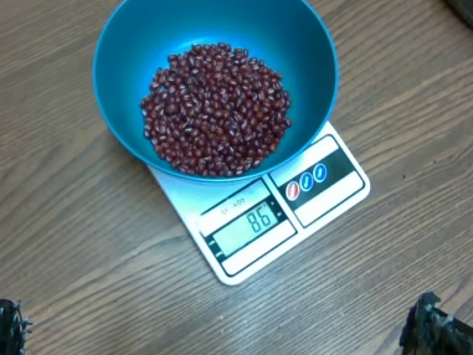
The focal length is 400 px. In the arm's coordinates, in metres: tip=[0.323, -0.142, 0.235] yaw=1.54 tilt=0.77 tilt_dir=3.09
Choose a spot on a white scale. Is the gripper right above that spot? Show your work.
White scale: at (248, 217)
Spot straight below the gripper: (210, 316)
Gap right in the image ~ 0.031 m
Gap up in the image ~ 0.077 m
Image right, in the arm's axes = (cos(yaw), sin(yaw)) = (cos(1.54), sin(1.54)) = (0.031, 1.000)
Image up, in the arm's axes = (-sin(yaw), cos(yaw)) = (-1.000, 0.031)
Move = gap right * image right + gap up * image up = 0.031 * (0.031, 1.000) + 0.077 * (-1.000, 0.031) = (-0.076, 0.033) m
New position = tip + move = (0.323, -0.142) + (-0.076, 0.033) = (0.247, -0.109) m
Length of the move = sqrt((-0.076)**2 + 0.033**2) = 0.083 m
Lined up (within 0.02 m)? 0.083 >= 0.02, so no
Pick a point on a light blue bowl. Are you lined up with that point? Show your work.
Light blue bowl: at (207, 4)
Spot straight below the gripper: (210, 316)
Gap right in the image ~ -0.005 m
Gap up in the image ~ 0.239 m
Image right, in the arm's axes = (cos(yaw), sin(yaw)) = (cos(1.54), sin(1.54)) = (0.031, 1.000)
Image up, in the arm's axes = (-sin(yaw), cos(yaw)) = (-1.000, 0.031)
Move = gap right * image right + gap up * image up = -0.005 * (0.031, 1.000) + 0.239 * (-1.000, 0.031) = (-0.239, 0.002) m
New position = tip + move = (0.323, -0.142) + (-0.239, 0.002) = (0.084, -0.140) m
Length of the move = sqrt((-0.239)**2 + 0.002**2) = 0.239 m
Lined up (within 0.02 m)? 0.239 >= 0.02, so no
